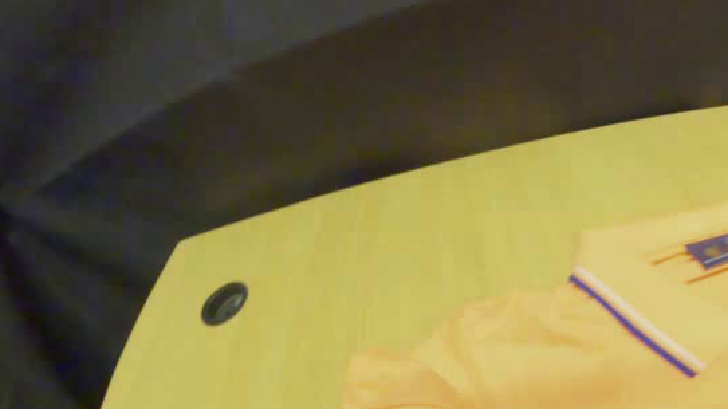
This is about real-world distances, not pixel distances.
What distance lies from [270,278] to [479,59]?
0.314 meters

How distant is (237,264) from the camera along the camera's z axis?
1.423 ft

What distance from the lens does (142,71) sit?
0.436 metres

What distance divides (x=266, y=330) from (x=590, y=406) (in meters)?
0.252

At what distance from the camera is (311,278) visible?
367 millimetres

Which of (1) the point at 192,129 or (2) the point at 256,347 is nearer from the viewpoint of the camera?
(2) the point at 256,347

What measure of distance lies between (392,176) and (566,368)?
1.038ft

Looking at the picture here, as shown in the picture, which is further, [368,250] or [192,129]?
[192,129]

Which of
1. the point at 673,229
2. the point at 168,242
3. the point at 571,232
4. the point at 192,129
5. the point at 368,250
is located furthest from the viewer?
the point at 168,242

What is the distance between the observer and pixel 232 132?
47.3 centimetres

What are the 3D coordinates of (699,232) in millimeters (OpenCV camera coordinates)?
(230, 16, 231)

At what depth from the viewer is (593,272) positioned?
0.791ft

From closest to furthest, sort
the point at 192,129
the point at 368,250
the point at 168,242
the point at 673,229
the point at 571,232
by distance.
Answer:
1. the point at 673,229
2. the point at 571,232
3. the point at 368,250
4. the point at 192,129
5. the point at 168,242

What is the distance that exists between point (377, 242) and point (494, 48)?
9.61 inches

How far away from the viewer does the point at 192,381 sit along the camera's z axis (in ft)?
1.019

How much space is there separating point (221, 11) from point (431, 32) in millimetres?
220

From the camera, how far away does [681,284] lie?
20.3 cm

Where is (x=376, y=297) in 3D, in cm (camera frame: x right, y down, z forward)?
(0.8, 7.9, 31.6)

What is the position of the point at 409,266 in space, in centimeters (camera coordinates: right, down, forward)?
(3.5, 5.5, 33.2)

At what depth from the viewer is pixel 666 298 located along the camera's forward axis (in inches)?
7.88

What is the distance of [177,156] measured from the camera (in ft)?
1.629

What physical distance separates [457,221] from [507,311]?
12.7cm
